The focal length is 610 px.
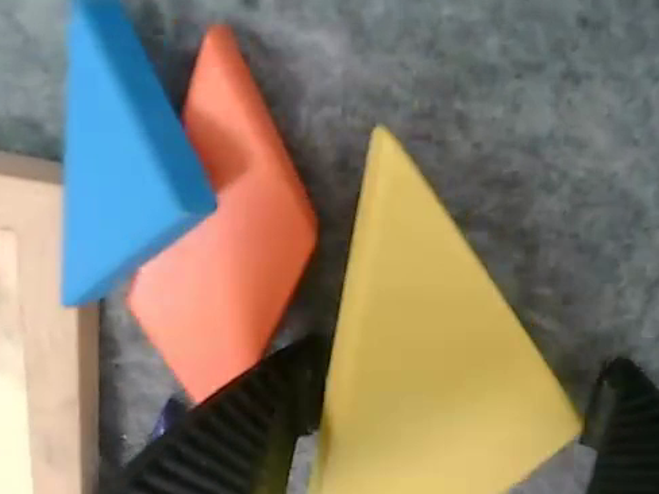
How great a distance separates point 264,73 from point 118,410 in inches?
3.01

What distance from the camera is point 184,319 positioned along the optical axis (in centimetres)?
10.5

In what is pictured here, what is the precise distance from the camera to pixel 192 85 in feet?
0.29

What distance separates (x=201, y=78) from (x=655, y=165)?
7.1cm

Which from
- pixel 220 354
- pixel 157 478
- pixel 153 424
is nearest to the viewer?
pixel 157 478

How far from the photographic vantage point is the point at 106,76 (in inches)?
3.27

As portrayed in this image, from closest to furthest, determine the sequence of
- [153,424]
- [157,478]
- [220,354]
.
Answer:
1. [157,478]
2. [220,354]
3. [153,424]

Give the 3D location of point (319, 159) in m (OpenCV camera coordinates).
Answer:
(-0.002, -0.014, 0.100)

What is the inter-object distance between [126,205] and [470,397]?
62mm

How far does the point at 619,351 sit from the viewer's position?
11.1cm

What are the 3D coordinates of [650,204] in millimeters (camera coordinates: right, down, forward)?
(52, -7, 99)

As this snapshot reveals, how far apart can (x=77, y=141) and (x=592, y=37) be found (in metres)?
0.07

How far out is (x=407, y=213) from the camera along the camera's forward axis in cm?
8.9

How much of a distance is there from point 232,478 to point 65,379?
0.142 ft

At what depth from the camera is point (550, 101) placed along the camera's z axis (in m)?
0.09

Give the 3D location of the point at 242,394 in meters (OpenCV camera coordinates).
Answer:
(-0.014, 0.024, 0.102)

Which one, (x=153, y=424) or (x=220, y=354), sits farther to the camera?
(x=153, y=424)

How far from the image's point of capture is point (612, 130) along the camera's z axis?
0.309ft

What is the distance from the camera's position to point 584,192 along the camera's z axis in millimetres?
99

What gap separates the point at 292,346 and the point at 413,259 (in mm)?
33

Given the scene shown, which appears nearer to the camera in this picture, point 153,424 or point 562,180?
point 562,180

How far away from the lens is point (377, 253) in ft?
0.30

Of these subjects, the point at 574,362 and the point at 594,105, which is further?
the point at 574,362
